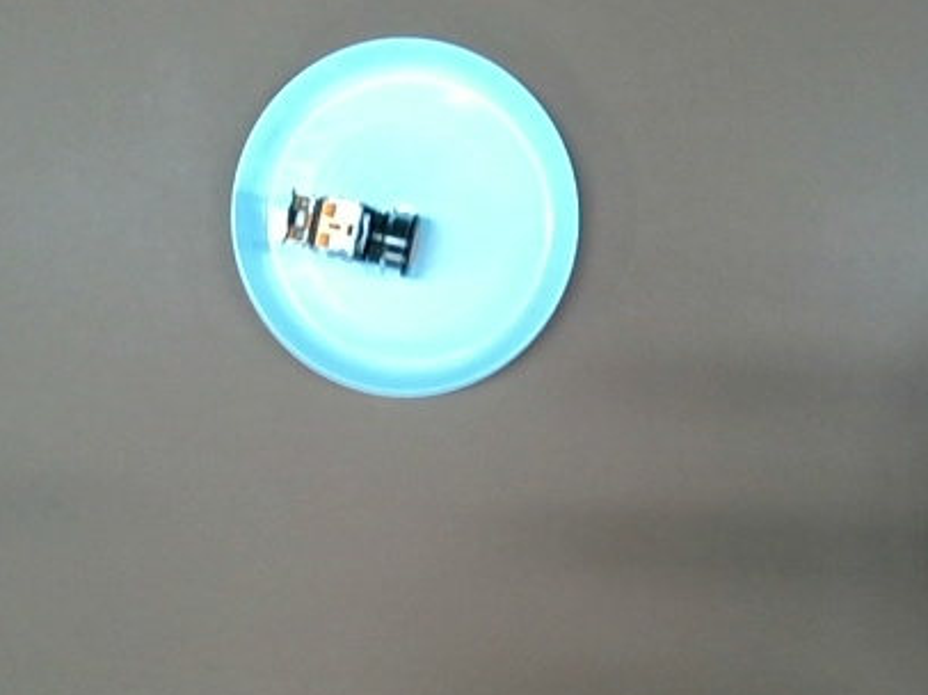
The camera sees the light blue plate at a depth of 48.9 centimetres.
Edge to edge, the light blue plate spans 18.5 centimetres.
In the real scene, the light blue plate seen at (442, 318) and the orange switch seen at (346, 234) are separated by 7.1 centimetres, point to point.
